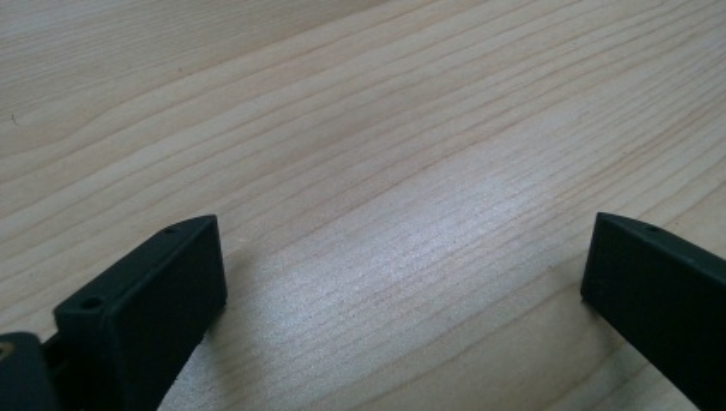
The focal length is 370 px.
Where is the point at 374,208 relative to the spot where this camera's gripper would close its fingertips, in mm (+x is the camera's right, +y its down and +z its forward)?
(-5, -7, 27)

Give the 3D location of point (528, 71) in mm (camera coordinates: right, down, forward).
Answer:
(76, -62, 171)

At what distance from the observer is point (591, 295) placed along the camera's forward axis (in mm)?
98

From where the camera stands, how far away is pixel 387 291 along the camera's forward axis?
0.126m

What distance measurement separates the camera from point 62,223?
14.1 cm

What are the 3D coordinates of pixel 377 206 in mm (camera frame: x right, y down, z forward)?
(5, 0, 141)

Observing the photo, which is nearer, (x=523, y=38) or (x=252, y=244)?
(x=252, y=244)

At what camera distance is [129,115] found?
16.5cm

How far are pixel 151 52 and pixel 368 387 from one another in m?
0.186

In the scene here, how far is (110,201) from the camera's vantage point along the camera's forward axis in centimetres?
14.4

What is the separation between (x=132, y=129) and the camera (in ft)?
0.530

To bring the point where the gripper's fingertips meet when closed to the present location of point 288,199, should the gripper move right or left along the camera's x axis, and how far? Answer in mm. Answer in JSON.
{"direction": "left", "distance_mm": 38}

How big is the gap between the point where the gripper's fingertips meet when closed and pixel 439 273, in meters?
0.027

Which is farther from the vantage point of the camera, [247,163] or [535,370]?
[247,163]

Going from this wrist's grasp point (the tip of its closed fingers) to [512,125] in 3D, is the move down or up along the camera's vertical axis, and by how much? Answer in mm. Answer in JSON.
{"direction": "up", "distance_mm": 41}

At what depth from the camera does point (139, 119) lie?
164mm

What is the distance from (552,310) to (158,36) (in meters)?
0.219

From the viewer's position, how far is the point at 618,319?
0.091 metres

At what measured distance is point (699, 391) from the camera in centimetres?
7.4

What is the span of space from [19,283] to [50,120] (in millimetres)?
77

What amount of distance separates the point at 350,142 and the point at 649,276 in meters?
0.109

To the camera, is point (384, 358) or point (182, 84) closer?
point (384, 358)

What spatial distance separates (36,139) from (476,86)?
0.640 ft

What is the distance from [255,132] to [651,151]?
0.533 ft

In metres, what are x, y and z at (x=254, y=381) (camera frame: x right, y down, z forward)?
(-0.034, 0.054, 0.114)
